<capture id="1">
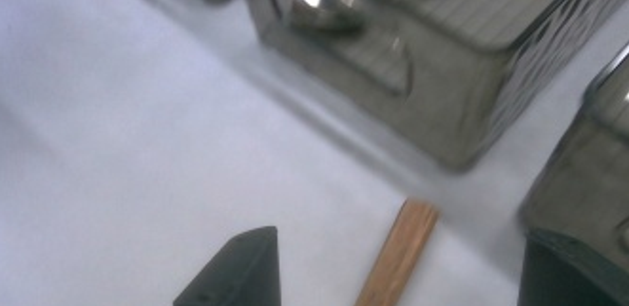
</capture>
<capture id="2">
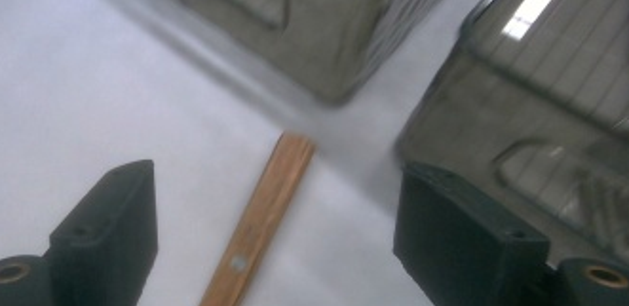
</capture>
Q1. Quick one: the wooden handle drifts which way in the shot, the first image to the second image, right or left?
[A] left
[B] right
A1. A

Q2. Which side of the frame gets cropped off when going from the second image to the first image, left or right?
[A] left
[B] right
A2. B

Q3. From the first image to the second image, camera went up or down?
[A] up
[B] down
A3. B

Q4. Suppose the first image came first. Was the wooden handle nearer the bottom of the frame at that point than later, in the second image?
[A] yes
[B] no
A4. A

